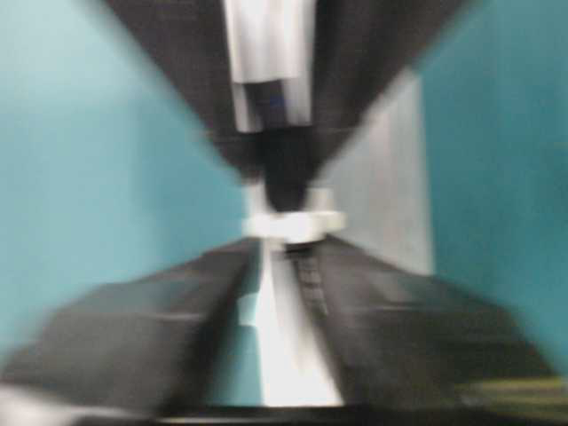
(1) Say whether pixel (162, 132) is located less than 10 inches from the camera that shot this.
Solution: yes
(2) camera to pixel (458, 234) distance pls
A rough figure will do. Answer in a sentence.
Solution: Seen from the camera, pixel (458, 234) lies at a depth of 9 inches.
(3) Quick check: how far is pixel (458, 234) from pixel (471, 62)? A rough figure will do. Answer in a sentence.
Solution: The segment joining pixel (458, 234) and pixel (471, 62) has a length of 3 inches.
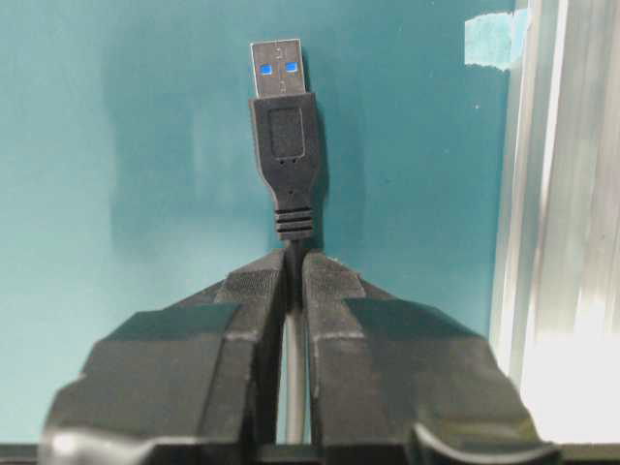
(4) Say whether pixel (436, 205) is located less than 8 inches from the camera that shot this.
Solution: yes
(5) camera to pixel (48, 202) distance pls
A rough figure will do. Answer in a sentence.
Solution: Seen from the camera, pixel (48, 202) lies at a depth of 6 inches.
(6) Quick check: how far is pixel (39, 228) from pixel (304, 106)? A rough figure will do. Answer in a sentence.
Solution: The segment joining pixel (39, 228) and pixel (304, 106) has a length of 3 inches.
